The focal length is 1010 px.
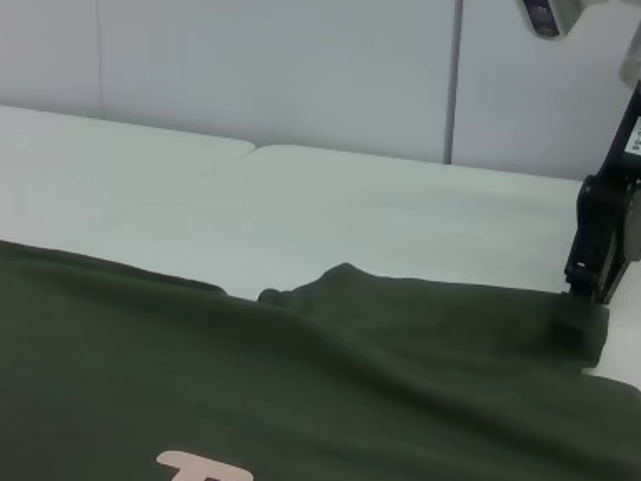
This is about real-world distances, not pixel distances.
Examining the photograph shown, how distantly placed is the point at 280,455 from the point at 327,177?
1.358ft

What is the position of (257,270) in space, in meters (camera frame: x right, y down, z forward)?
(-0.040, 0.019, 0.648)

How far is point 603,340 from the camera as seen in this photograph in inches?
21.64

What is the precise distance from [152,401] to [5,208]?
315mm

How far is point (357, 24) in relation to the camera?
85.4cm

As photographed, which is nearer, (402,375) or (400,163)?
(402,375)

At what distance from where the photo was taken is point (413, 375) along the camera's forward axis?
509mm

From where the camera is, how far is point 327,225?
73.1 centimetres

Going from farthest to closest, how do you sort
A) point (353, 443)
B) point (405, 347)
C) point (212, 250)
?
point (212, 250) → point (405, 347) → point (353, 443)

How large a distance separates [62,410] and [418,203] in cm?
37.5

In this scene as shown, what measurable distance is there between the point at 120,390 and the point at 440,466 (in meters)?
0.161

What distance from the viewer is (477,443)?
466 millimetres

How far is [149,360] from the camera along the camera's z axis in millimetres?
527

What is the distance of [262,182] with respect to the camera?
818 mm

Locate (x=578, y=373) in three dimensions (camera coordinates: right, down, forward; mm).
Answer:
(128, 67, 527)

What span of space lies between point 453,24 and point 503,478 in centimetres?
47.2

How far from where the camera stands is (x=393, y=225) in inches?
28.90

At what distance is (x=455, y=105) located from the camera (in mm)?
851

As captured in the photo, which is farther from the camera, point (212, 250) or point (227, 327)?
point (212, 250)

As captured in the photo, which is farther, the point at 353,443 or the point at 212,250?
the point at 212,250

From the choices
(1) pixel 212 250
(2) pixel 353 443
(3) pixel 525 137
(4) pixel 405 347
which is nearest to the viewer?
(2) pixel 353 443

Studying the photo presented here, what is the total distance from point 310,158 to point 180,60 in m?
0.161

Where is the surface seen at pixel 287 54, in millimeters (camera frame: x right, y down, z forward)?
(-29, -164, 888)
